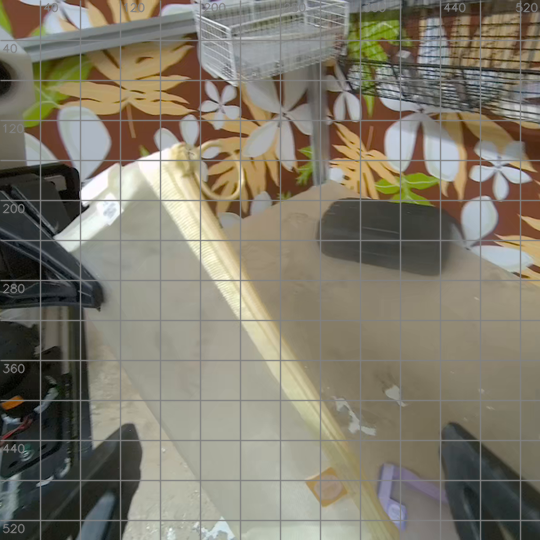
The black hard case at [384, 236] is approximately 13.5 cm in width.
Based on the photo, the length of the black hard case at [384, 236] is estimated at 24.9 cm.
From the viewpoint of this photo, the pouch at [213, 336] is 14.4 cm away.
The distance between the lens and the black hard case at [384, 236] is 55.5 cm.
